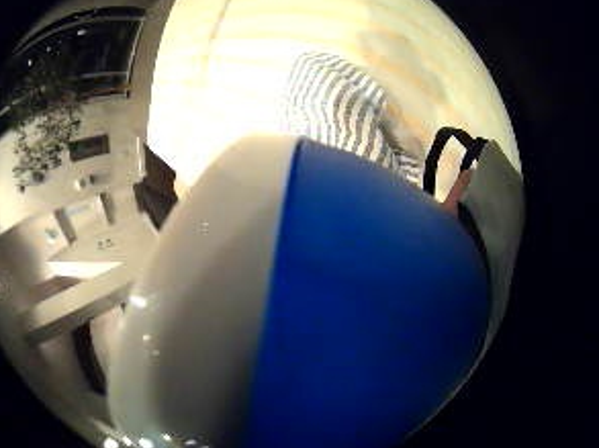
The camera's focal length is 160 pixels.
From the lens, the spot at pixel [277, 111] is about 224 millimeters away.
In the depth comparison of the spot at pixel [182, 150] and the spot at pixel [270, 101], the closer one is the spot at pixel [270, 101].
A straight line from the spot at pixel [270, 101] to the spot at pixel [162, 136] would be 476 millimeters long.
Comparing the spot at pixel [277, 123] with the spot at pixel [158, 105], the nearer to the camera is the spot at pixel [277, 123].
